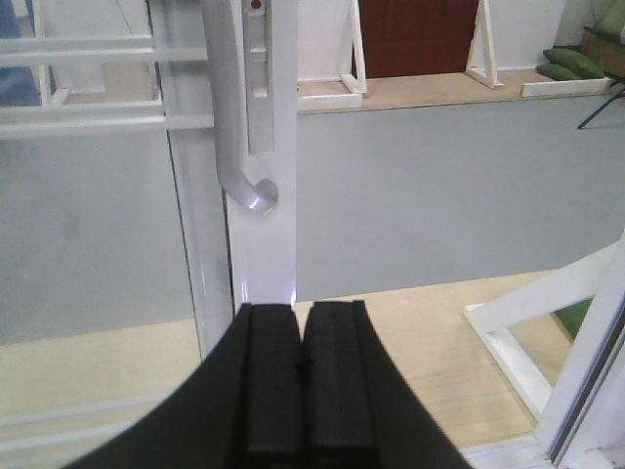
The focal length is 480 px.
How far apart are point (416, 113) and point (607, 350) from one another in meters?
2.168

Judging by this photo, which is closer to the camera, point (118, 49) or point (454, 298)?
point (118, 49)

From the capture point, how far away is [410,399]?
0.270 feet

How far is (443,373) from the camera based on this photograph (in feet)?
4.019

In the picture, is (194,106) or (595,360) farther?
(595,360)

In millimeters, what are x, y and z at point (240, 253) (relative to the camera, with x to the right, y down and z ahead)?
(-71, 46, 556)

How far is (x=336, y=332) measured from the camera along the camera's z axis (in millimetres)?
97

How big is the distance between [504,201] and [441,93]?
52.20 inches

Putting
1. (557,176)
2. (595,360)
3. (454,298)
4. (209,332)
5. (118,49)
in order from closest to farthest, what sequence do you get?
1. (118,49)
2. (209,332)
3. (595,360)
4. (454,298)
5. (557,176)

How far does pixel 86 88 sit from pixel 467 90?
3.060 meters

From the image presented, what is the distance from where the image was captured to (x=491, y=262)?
1.655 m

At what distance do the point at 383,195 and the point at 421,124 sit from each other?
0.861 metres

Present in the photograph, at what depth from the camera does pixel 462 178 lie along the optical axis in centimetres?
218.0

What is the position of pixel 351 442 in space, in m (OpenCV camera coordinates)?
(0.007, 0.034, 0.072)

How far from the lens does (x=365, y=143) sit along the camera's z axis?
248.7 centimetres

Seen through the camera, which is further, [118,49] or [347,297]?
[347,297]

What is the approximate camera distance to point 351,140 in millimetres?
2507

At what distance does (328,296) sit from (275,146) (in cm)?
109.3

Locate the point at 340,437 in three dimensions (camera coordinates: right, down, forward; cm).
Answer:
(0.6, 3.4, 7.3)

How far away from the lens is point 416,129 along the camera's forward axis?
2640 millimetres

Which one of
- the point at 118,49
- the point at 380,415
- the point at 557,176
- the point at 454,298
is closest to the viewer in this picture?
the point at 380,415

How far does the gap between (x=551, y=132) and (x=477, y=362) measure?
1793 millimetres

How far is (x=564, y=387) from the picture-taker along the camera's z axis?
95.0 centimetres
